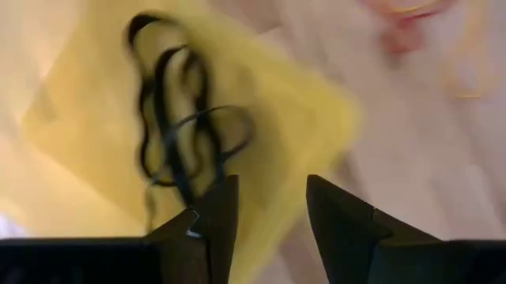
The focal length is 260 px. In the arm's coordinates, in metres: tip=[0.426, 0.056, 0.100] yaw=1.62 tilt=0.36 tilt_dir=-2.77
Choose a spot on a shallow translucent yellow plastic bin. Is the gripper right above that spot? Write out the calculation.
Shallow translucent yellow plastic bin: pixel (81, 126)
Where the gripper would land: (282, 166)
Gap right in the picture ≈ -0.180 m
Gap up in the picture ≈ 0.035 m
Picture right, in the arm's axes = (cos(yaw), sin(yaw)) = (cos(1.62), sin(1.62)) = (-0.049, 0.999)
Picture up, in the arm's axes = (-sin(yaw), cos(yaw)) = (-0.999, -0.049)
Move = gap right × picture right + gap up × picture up = -0.180 × (-0.049, 0.999) + 0.035 × (-0.999, -0.049) = (-0.026, -0.182) m
New position = tip + move = (0.426, 0.056) + (-0.026, -0.182) = (0.400, -0.126) m
Distance to move = √((-0.026)² + (-0.182)²) = 0.184 m
Lined up (within 0.02 m)? 0.184 ≥ 0.02, so no
